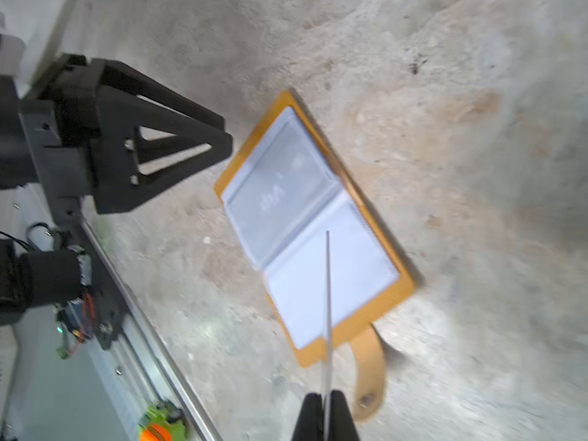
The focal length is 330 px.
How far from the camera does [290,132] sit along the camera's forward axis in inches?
9.89

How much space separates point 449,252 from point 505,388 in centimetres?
7.2

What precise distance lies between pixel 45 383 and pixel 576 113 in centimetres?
72.0

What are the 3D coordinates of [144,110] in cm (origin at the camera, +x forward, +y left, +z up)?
(21.3, 9.2, 6.4)

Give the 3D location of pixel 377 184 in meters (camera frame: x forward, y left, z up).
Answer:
(0.209, -0.055, 0.021)

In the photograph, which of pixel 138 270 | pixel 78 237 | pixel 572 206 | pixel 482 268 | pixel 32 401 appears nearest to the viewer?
pixel 572 206

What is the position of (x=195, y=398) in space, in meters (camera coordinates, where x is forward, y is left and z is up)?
(0.331, 0.094, -0.162)

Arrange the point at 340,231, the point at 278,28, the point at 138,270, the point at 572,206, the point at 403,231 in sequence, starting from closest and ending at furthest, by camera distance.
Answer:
the point at 572,206
the point at 403,231
the point at 340,231
the point at 278,28
the point at 138,270

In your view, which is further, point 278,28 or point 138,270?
point 138,270

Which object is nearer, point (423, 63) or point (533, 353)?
point (533, 353)

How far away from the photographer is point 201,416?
1.060 feet

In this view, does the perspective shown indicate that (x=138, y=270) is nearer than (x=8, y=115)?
No

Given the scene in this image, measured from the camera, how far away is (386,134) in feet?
0.67

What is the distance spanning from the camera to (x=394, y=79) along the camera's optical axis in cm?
20.0

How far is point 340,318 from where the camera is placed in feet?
0.74

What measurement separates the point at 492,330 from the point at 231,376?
8.63 inches

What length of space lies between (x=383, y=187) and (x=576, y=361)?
0.13m

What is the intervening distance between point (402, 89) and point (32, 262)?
0.45m

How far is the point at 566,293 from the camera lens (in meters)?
0.15

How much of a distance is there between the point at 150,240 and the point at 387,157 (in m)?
0.28

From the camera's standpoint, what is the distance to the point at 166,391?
35.7cm

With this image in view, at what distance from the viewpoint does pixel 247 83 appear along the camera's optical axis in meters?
0.28

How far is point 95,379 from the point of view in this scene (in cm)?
44.5
